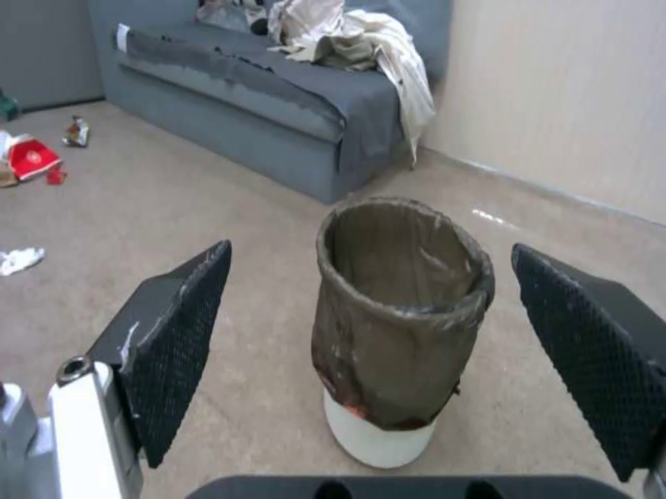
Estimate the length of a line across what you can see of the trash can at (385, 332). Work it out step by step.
Real span ≈ 22.0 cm
Edges: (313, 329), (476, 336)
Apparent span = √((476 − 313)² + (336 − 329)²) = 163 px
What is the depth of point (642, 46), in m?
1.210
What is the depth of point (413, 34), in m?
1.389
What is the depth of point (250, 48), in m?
1.362
